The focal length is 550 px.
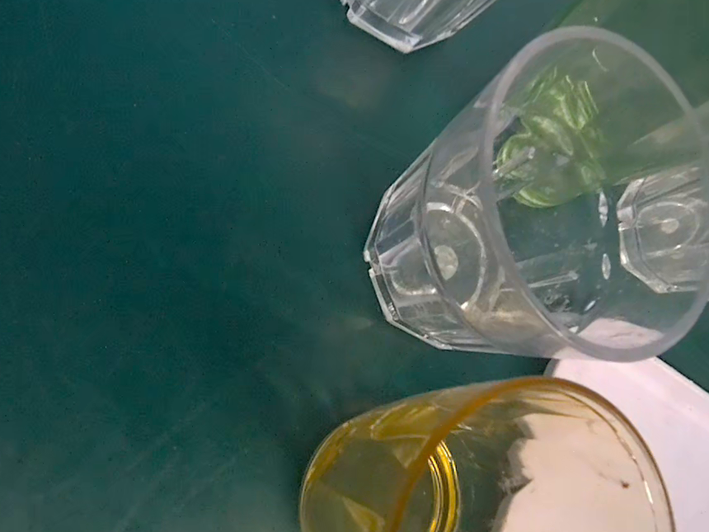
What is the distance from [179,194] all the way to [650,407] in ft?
0.735

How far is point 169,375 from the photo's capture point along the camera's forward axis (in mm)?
180

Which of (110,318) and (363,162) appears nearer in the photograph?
(110,318)

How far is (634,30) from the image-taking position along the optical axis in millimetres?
158

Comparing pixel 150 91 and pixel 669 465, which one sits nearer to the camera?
pixel 150 91

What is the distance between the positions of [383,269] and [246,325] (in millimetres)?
51

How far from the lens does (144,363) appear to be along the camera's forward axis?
178 mm

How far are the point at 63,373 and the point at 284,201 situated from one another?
0.291 ft

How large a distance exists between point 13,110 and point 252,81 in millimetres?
77

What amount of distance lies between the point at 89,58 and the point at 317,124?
0.259ft

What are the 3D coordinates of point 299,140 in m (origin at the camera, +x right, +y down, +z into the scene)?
(-0.021, -0.043, 0.208)

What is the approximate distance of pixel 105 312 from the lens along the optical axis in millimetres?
175

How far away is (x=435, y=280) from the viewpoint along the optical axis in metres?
0.164

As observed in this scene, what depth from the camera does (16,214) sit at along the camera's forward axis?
0.558 feet

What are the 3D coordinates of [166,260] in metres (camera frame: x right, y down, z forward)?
(-0.062, -0.001, 0.185)

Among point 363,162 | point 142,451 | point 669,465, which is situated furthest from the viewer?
point 669,465

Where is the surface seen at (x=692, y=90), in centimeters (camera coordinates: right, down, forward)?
(9.3, -4.4, 15.2)

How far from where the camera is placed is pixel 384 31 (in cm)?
21.5

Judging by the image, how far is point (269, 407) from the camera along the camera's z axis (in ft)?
0.624

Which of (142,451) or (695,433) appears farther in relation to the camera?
(695,433)

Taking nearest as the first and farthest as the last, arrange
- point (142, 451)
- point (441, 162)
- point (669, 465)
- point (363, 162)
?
point (441, 162)
point (142, 451)
point (363, 162)
point (669, 465)

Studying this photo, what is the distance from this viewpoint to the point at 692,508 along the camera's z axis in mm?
256

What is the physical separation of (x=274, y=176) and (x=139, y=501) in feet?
0.363
